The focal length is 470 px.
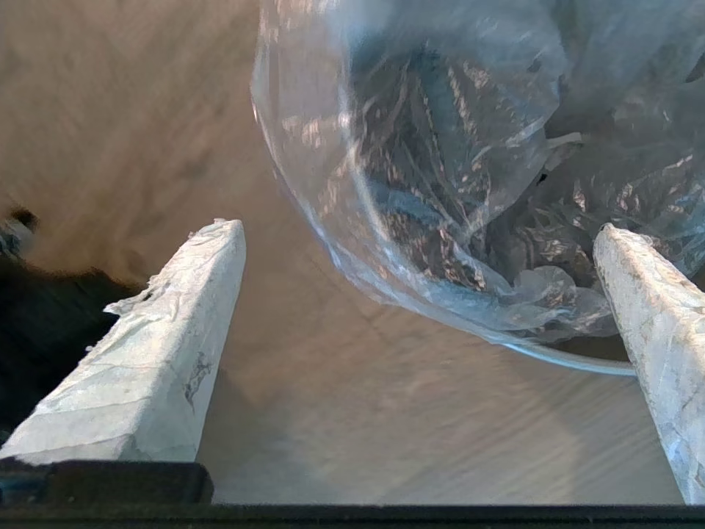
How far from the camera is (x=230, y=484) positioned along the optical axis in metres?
0.567

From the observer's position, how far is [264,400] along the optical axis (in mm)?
534

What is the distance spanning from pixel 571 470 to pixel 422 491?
0.524ft

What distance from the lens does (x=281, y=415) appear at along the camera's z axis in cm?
53.3

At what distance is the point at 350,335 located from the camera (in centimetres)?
49.6

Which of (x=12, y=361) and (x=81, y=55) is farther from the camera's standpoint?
(x=81, y=55)

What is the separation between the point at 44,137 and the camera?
20.91 inches

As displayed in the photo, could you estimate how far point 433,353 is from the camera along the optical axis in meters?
0.479

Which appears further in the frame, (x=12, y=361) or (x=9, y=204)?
(x=9, y=204)

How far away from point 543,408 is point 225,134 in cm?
42.4

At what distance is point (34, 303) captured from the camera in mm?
447

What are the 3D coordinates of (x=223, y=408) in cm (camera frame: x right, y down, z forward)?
(-14.7, 16.5, 55.0)

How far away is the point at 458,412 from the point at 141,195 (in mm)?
407

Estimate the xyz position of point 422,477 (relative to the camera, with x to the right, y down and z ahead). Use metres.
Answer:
(0.077, 0.232, 0.510)

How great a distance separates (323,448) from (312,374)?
0.089m

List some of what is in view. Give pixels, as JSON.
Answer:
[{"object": "bag", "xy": [469, 147]}]

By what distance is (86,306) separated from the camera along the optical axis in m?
0.478
